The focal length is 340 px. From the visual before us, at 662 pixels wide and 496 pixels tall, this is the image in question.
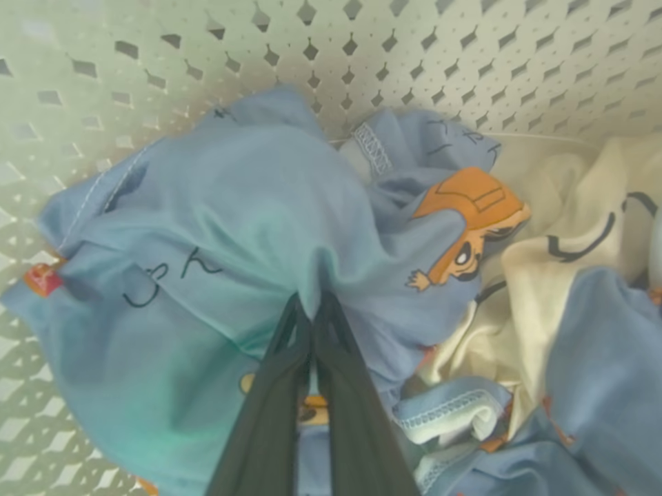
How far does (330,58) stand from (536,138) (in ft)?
0.36

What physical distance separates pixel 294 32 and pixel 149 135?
6.4 cm

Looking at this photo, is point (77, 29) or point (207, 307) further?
point (207, 307)

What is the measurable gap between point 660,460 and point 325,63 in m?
0.14

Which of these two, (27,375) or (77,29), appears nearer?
(77,29)

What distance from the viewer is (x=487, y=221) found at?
10.4 cm

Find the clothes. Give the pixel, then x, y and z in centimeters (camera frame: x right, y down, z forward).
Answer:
[213,227], at (-3.4, -0.6, 9.6)

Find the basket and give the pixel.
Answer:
(503,63)

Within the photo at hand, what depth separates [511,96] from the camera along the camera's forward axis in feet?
0.43

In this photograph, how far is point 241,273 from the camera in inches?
3.95

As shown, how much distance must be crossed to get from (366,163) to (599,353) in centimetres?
9.0

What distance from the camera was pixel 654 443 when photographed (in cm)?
8.0

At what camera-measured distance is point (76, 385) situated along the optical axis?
95mm

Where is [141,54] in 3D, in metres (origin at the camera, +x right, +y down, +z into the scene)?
(-0.048, -0.049, 0.082)

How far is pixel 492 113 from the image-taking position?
140 mm

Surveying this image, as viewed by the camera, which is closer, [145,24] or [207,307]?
[145,24]

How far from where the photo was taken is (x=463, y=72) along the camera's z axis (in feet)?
0.38

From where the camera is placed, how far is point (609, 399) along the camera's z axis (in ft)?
0.29

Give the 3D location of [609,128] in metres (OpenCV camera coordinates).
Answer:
(0.122, -0.053, 0.146)
